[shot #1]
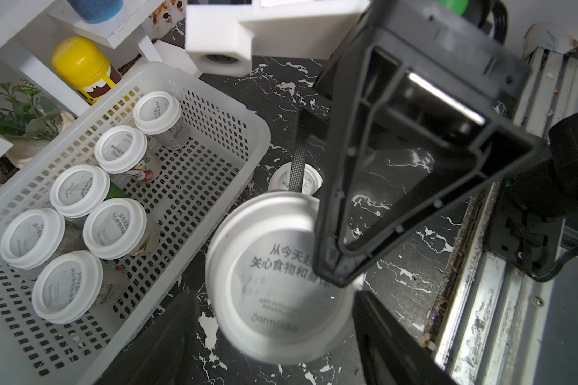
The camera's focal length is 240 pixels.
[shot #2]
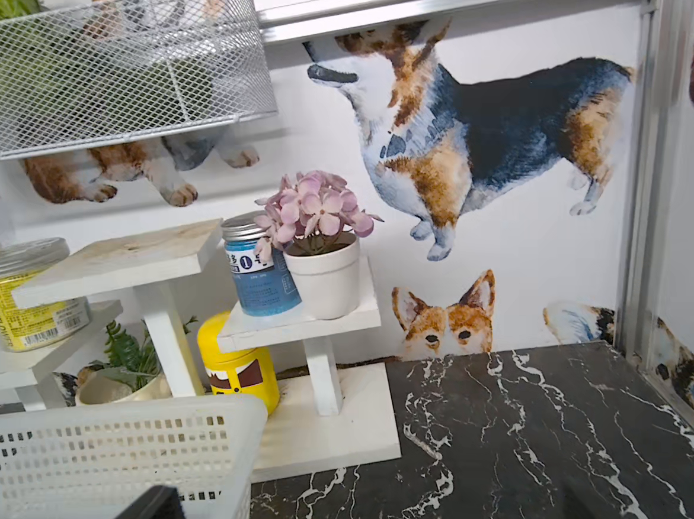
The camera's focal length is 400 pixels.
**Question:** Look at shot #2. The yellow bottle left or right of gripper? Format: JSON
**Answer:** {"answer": "left"}

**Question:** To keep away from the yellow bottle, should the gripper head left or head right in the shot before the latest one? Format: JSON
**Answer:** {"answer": "right"}

